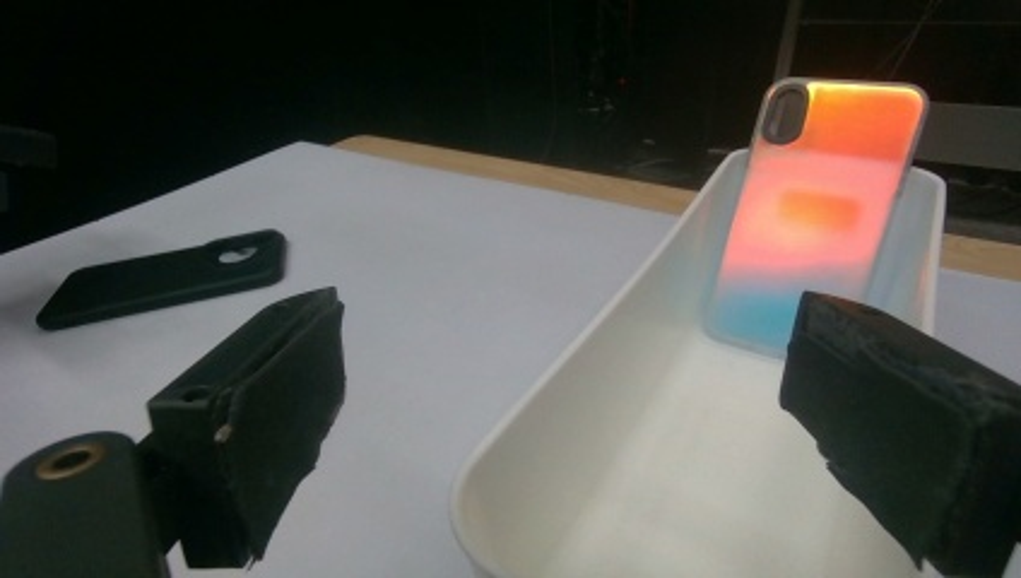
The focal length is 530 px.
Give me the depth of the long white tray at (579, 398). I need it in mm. That's 180 millimeters.
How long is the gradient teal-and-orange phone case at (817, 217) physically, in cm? About 14.4 centimeters, I think.
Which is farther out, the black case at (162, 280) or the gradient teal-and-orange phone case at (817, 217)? Looks like the black case.
